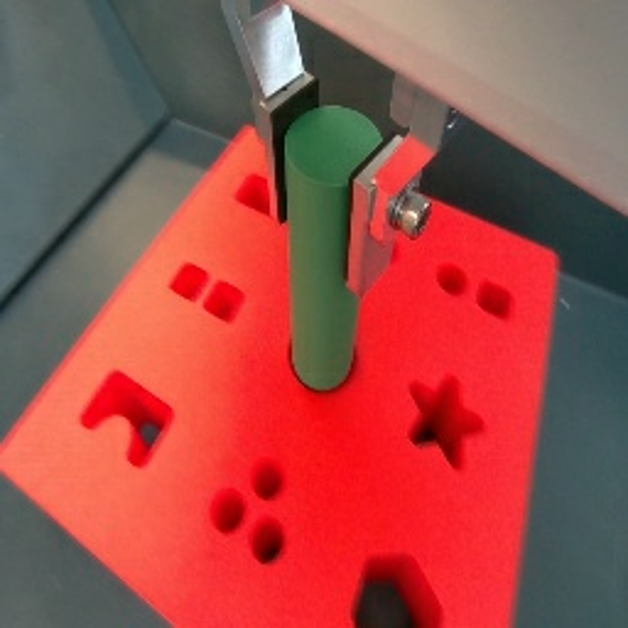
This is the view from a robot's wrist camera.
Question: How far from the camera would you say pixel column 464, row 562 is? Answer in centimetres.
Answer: 15.8 centimetres

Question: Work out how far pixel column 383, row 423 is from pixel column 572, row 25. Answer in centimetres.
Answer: 14.8 centimetres

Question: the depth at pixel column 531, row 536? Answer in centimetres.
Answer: 20.9 centimetres

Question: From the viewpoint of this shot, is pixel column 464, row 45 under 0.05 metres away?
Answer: No

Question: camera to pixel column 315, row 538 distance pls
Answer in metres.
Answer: 0.163 metres

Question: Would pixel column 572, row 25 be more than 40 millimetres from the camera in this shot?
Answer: Yes

